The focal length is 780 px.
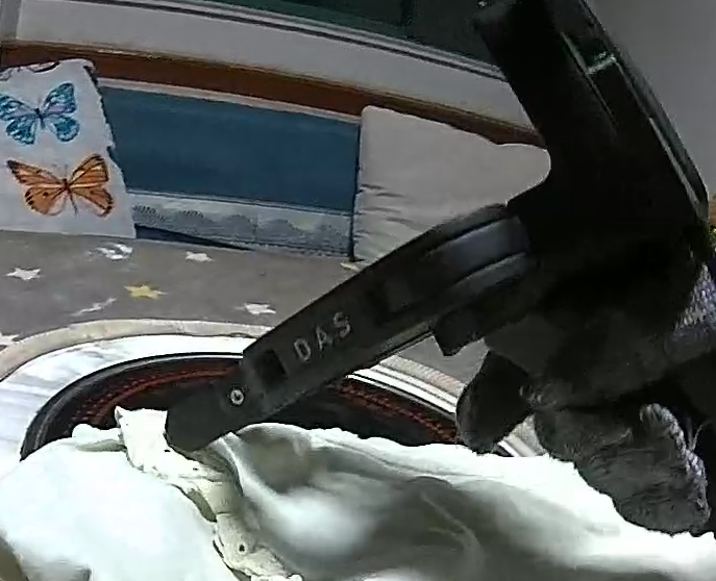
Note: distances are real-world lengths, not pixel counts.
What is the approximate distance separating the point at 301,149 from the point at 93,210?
59.7 cm

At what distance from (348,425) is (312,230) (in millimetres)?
1645

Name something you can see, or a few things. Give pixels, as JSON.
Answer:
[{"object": "pale cream garment", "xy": [450, 548]}, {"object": "round black hotplate", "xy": [179, 381]}]

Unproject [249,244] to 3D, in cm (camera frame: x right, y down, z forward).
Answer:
(-27.1, -12.1, 196.0)

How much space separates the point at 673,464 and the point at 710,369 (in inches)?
1.13

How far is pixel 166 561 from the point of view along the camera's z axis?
195mm

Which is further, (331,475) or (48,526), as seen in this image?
(331,475)

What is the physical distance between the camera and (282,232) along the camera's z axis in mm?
1987

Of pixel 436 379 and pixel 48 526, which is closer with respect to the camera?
pixel 48 526

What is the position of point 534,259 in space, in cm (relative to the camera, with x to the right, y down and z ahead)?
(4.4, -0.9, 19.4)

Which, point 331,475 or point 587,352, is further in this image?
point 331,475

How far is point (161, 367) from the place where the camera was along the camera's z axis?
404 mm

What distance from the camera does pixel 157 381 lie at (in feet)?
1.28

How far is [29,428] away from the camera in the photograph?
315mm

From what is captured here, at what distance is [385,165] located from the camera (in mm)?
1961

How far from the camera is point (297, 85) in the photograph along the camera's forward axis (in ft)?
7.49

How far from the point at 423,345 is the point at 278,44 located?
2231mm

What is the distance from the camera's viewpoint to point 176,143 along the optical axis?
6.140 ft
